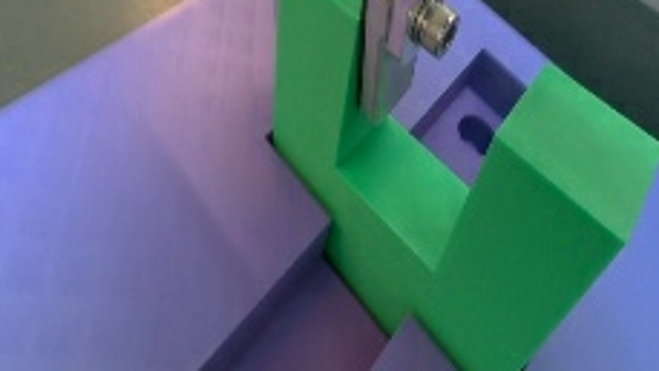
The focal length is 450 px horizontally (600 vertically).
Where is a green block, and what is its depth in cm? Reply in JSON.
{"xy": [490, 271], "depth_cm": 11.3}
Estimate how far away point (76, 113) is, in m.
0.16
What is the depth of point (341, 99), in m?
0.13
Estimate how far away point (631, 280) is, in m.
0.17
